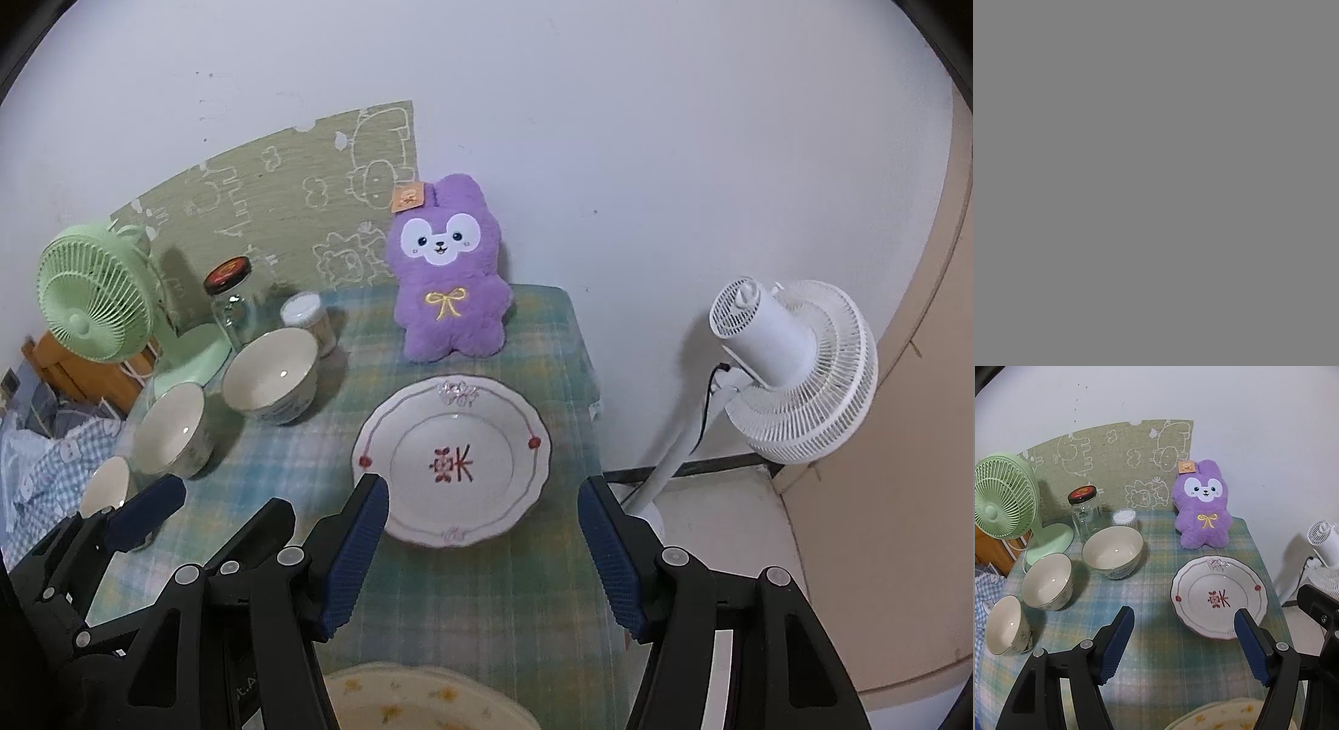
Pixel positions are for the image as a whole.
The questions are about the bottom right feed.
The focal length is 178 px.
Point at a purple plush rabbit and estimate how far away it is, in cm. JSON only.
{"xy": [1203, 505], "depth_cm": 37.1}
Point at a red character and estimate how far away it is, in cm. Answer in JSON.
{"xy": [1219, 596], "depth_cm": 32.4}
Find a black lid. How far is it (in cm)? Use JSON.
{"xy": [1082, 495], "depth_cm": 31.9}
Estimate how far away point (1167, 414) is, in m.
0.308
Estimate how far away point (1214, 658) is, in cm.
25.0
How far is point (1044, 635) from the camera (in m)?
0.241
